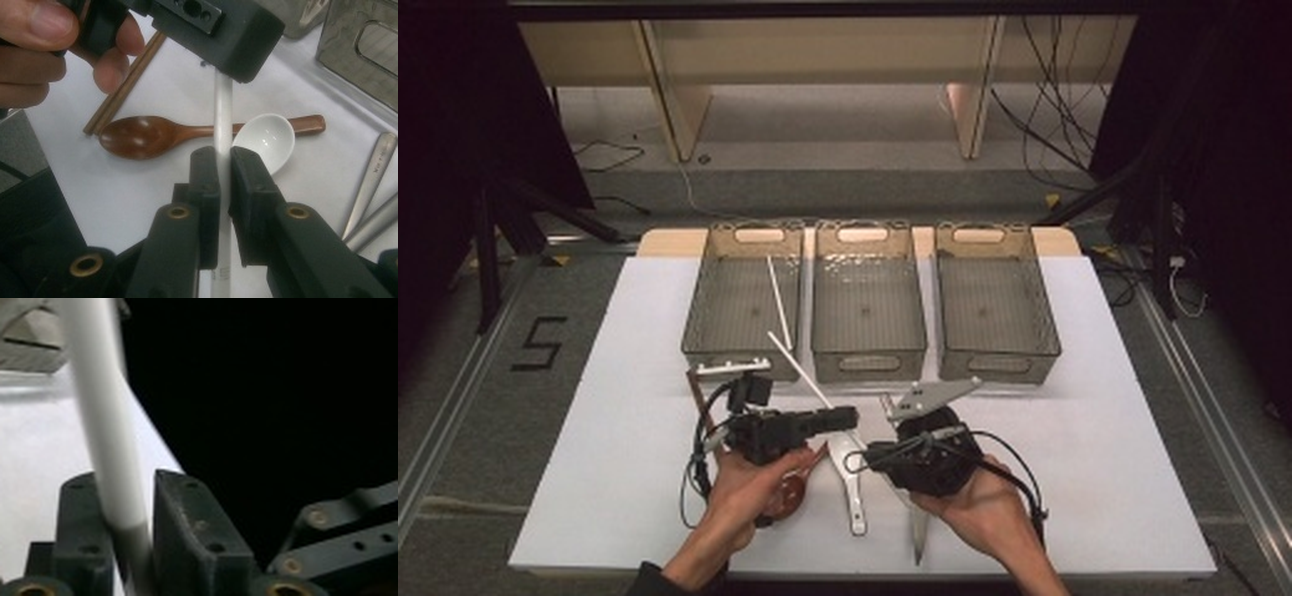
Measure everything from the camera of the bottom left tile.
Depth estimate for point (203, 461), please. approx. 117.6 centimetres
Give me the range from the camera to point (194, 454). approx. 117.8 centimetres
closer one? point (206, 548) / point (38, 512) point (206, 548)
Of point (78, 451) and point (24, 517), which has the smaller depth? point (24, 517)
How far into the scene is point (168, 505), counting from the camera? approx. 9.2 centimetres
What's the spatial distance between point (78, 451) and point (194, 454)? approx. 81.5 centimetres
